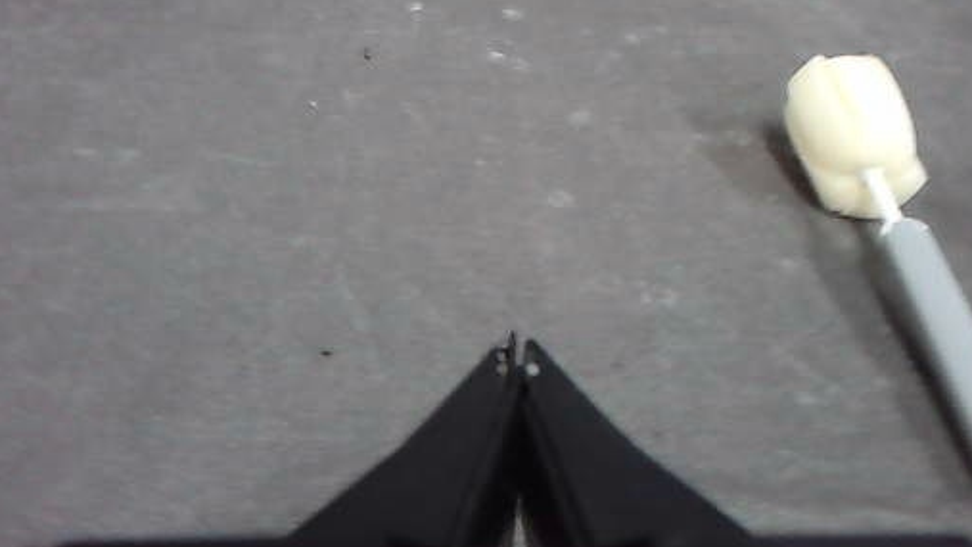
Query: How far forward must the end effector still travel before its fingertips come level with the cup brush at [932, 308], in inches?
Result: Measured along the approach axis, the fingertips are short of the cup brush at [932, 308] by 7 inches.
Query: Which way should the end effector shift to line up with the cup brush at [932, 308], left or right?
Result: The lateral correction needed for the cup brush at [932, 308] is to the right.
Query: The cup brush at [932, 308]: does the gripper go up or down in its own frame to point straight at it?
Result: In the gripper's frame, pointing straight at the cup brush at [932, 308] requires the gripper to move down.
